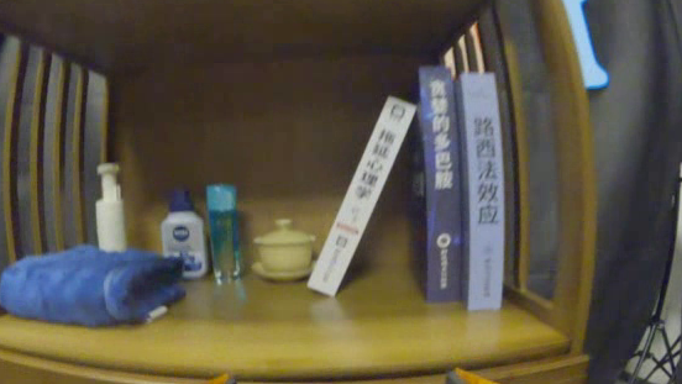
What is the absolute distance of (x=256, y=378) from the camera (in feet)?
0.793

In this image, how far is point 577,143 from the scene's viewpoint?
0.250 m

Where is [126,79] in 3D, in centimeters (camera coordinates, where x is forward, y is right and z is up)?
(58.4, -35.3, 22.2)

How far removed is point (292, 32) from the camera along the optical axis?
0.497 m

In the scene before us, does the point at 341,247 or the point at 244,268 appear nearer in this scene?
the point at 341,247

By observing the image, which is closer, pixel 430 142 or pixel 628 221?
pixel 430 142

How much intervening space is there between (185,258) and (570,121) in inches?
19.27

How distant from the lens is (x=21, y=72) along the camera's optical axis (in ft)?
1.109

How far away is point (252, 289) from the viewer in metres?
0.463

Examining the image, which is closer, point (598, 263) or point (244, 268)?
point (244, 268)

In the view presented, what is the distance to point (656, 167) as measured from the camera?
0.711 meters

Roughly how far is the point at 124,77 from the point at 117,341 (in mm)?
499

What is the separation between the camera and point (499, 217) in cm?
34.7

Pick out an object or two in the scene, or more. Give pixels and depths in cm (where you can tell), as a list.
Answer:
- clear blue bottle [223,230]
- countertop [283,329]: 32.7 cm
- lidded cream cup [284,248]: 48.9 cm
- white pump bottle [110,208]: 48.9 cm
- dark blue book [441,187]: 38.6 cm
- folded blue towel [89,284]: 29.9 cm

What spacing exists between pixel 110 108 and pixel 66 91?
130 millimetres

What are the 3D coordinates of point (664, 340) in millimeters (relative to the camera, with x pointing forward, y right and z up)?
(791, 915, -448)

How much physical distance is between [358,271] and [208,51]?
1.375 ft

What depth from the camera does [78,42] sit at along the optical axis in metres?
0.410
